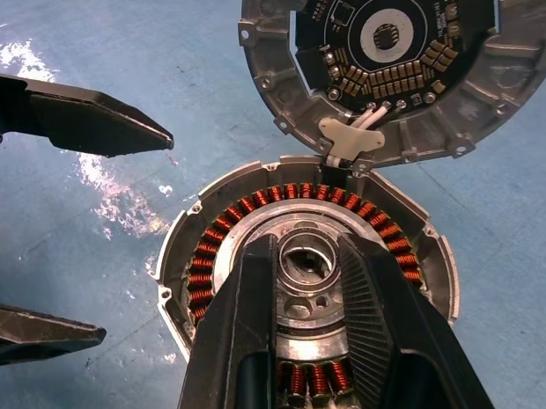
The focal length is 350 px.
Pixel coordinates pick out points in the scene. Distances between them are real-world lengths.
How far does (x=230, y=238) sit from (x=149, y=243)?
0.055m

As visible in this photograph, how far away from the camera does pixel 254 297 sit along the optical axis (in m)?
0.071

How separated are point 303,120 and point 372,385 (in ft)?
0.305

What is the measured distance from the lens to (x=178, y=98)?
0.748ft

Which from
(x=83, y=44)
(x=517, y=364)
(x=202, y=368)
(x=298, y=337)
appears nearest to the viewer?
(x=202, y=368)

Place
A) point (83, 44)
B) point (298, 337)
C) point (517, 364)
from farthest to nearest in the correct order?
point (83, 44) > point (517, 364) > point (298, 337)

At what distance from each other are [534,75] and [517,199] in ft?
0.284

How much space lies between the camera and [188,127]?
0.691ft

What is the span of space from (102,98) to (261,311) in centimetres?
11.3

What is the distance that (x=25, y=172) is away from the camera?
192 mm

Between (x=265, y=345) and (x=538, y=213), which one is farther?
(x=538, y=213)

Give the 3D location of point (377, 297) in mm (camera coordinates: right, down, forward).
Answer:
(21, 19, 70)

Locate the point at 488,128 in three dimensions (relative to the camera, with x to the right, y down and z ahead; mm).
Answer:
(70, -25, 114)

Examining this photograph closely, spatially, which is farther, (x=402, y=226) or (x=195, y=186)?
(x=195, y=186)

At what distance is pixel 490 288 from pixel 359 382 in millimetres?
94

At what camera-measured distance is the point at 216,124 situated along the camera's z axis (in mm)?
211

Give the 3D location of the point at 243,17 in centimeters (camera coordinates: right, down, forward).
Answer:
(-1.0, -6.1, 11.4)

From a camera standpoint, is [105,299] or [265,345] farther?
[105,299]

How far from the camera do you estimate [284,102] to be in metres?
0.130

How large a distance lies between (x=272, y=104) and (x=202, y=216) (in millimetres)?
50

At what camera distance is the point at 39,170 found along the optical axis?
0.194 metres

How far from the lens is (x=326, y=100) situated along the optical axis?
126 millimetres

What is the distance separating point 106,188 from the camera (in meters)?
0.183
